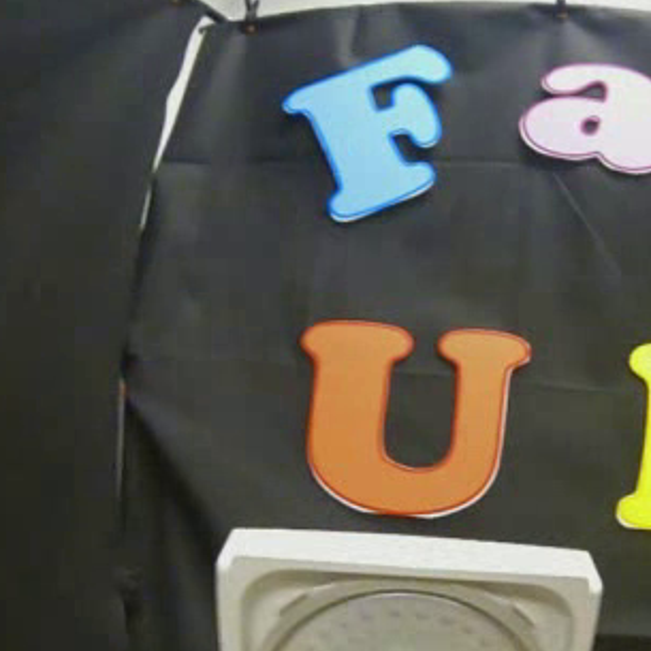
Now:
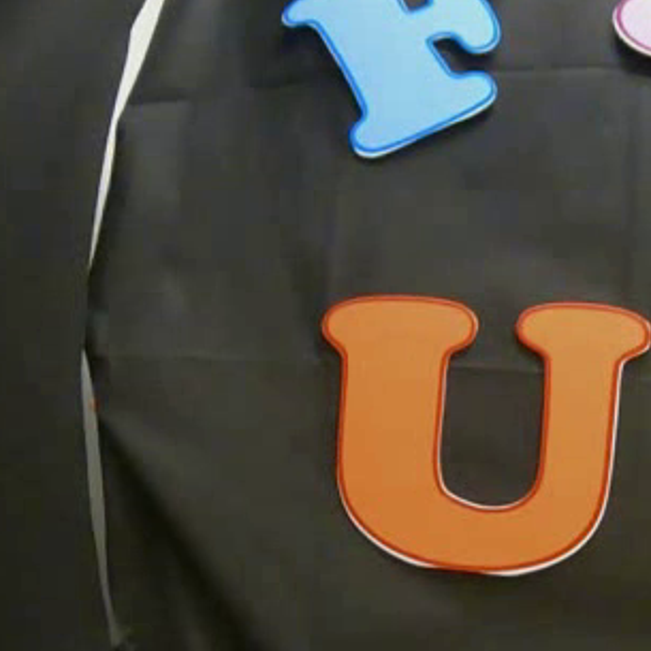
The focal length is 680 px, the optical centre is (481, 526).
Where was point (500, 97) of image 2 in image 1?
[436, 181]
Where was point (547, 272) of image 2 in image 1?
[461, 306]
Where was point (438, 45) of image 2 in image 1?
[396, 139]
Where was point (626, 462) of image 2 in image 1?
[511, 438]
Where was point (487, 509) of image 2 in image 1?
[414, 470]
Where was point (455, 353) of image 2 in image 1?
[396, 362]
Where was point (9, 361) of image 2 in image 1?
[70, 348]
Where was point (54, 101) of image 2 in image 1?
[112, 153]
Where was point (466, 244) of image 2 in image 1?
[406, 285]
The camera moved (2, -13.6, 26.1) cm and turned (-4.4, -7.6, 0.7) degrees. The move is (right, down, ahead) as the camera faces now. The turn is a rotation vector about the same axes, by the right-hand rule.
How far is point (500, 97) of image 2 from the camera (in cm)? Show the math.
Match in image 1: (436, 181)
Lens distortion: too large to triangulate
Depth by eye ≈ 55.1 cm
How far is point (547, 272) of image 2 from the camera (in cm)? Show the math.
Match in image 1: (461, 306)
Lens distortion: too large to triangulate
Depth by eye ≈ 58.9 cm
